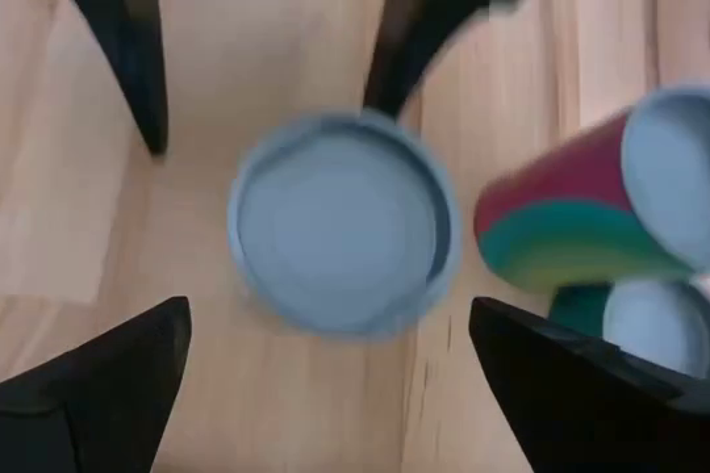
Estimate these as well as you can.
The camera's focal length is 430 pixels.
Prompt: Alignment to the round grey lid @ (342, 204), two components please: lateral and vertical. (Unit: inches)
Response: right by 0.1; up by 0.9

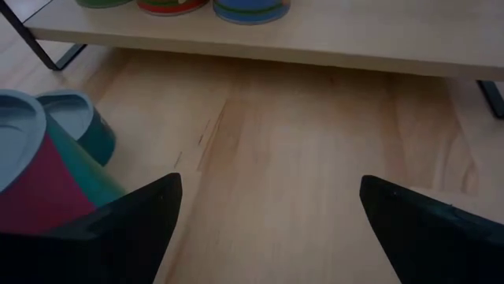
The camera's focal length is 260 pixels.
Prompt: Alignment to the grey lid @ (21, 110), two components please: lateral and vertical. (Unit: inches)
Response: left by 4.3; up by 1.3

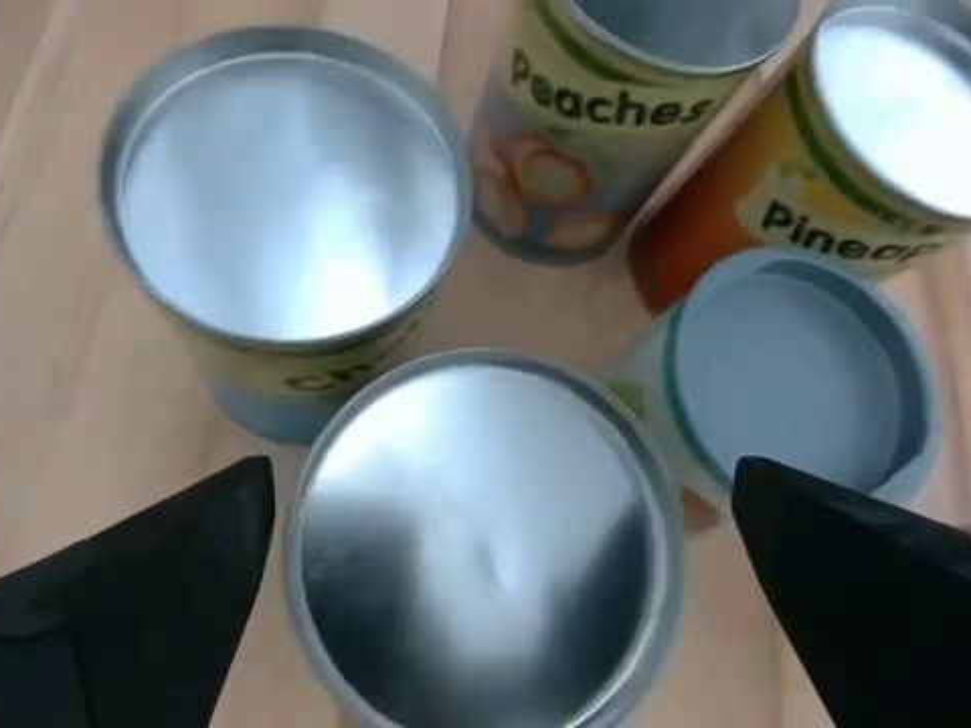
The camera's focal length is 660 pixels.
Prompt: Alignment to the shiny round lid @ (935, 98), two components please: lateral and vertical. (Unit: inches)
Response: right by 4.1; up by 2.4

